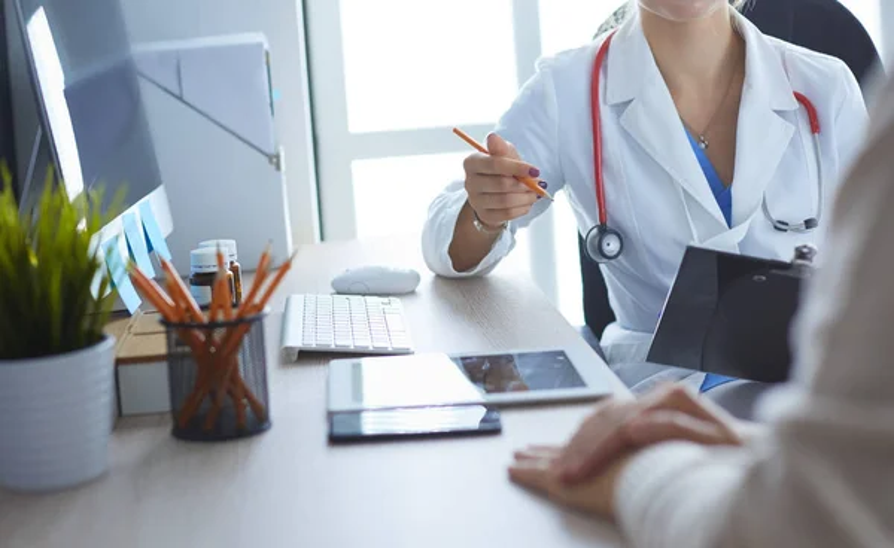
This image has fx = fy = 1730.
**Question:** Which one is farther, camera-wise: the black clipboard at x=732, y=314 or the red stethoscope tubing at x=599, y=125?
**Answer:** The red stethoscope tubing.

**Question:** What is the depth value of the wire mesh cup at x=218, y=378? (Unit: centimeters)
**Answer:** 145.5 centimeters.

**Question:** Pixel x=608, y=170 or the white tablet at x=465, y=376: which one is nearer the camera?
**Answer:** The white tablet at x=465, y=376.

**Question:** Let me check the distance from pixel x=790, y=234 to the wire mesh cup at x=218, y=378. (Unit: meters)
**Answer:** 0.805 meters.

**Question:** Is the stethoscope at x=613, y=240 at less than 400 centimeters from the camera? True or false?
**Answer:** True.

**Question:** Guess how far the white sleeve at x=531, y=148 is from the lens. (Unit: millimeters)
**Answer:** 2045 millimeters.

